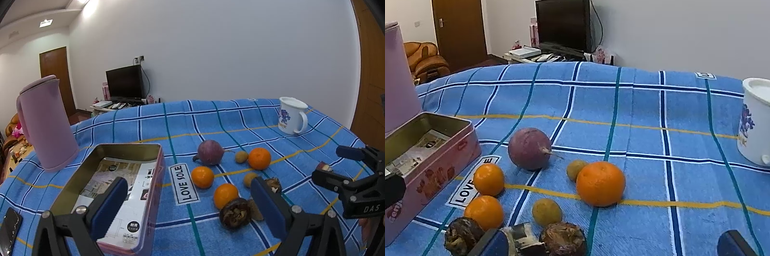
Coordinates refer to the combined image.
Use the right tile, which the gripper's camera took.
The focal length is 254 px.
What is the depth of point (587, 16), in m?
1.615
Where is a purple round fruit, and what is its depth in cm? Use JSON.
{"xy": [529, 149], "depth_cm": 27.0}
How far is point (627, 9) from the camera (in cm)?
148.6
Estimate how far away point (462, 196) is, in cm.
25.2
